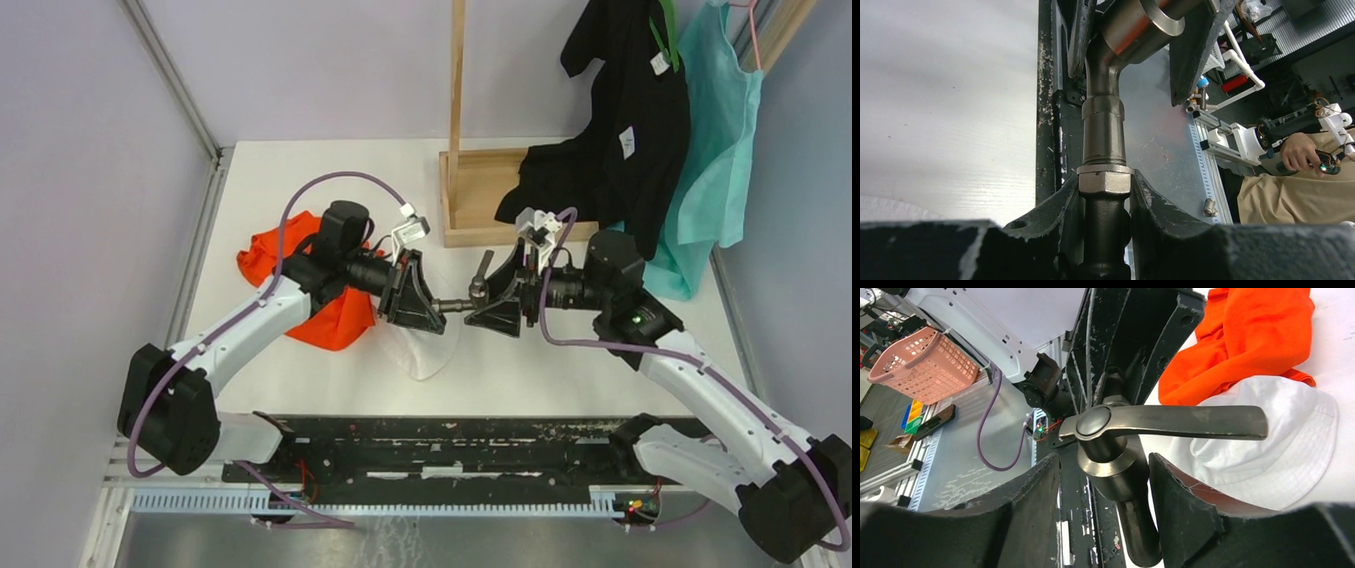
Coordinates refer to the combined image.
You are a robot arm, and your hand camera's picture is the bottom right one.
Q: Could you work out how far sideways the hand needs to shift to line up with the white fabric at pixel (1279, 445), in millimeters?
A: Right 235 millimeters
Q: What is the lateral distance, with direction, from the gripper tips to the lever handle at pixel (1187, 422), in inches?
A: Right 1.3 inches
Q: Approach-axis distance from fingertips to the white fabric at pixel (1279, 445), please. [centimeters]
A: 11.3 centimeters
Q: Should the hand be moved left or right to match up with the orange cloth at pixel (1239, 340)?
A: Right
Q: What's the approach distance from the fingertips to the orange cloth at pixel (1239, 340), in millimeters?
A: 318 millimeters
